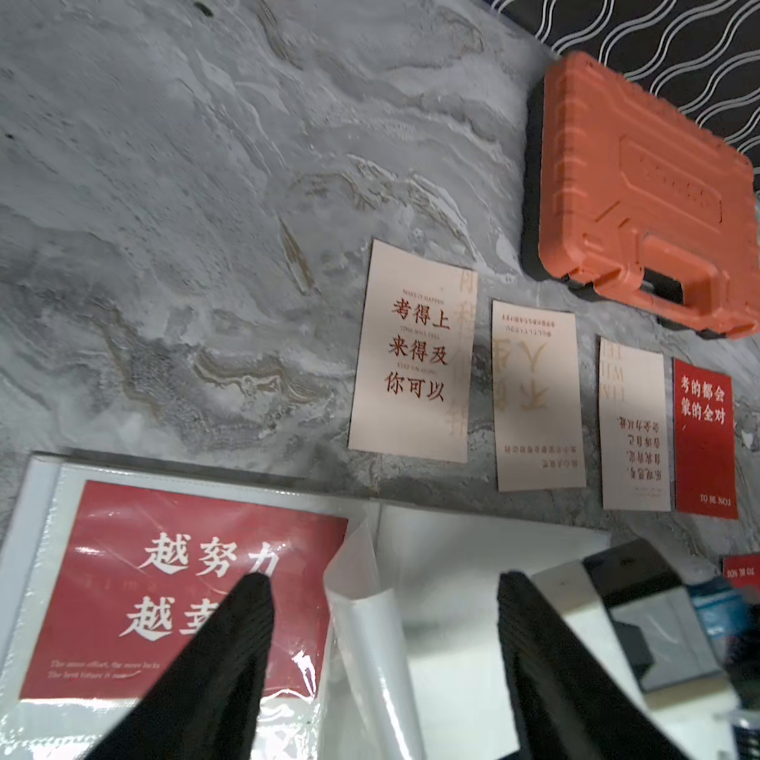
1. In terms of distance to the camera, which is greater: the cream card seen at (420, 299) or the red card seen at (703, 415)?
The red card, by depth.
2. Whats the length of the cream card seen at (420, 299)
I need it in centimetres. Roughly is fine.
I'd guess 14 cm.
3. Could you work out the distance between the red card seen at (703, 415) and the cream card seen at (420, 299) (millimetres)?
I'd say 347 mm.
